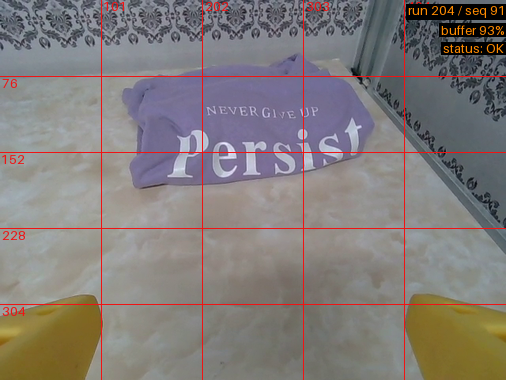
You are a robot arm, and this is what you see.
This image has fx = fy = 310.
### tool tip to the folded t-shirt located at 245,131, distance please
about 22 cm

